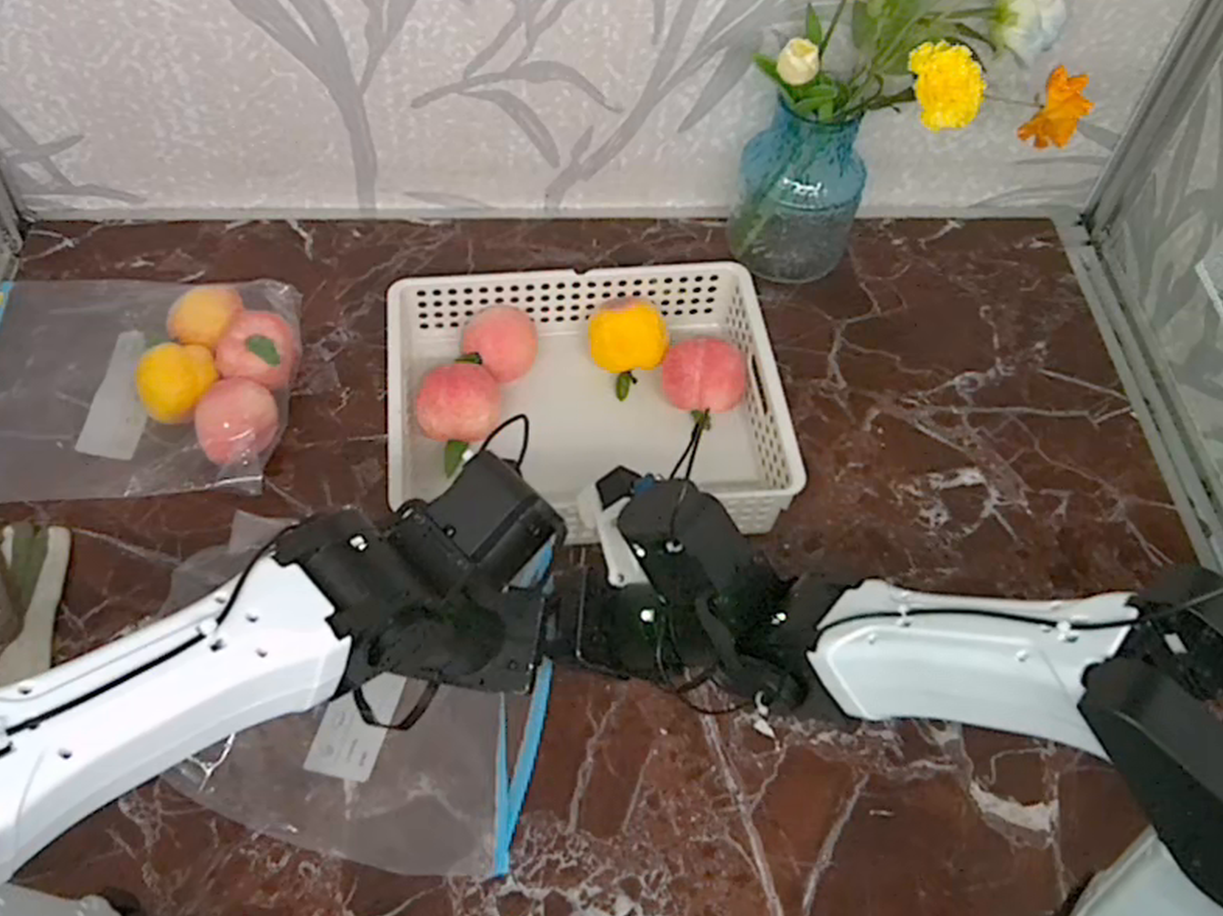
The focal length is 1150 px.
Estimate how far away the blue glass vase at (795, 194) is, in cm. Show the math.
Actual size ≈ 12.0 cm
Endpoints: (735, 179), (855, 209)
Apparent size = √((855 - 735)² + (209 - 179)²) = 124 px
Distance = focal length × actual size / apparent size = 1150 × 12.0 / 124 = 111.3 cm
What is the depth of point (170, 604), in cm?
94.7
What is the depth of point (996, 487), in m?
1.025
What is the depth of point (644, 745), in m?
0.878
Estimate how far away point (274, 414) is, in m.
1.031
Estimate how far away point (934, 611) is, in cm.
59.9
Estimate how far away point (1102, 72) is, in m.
1.142
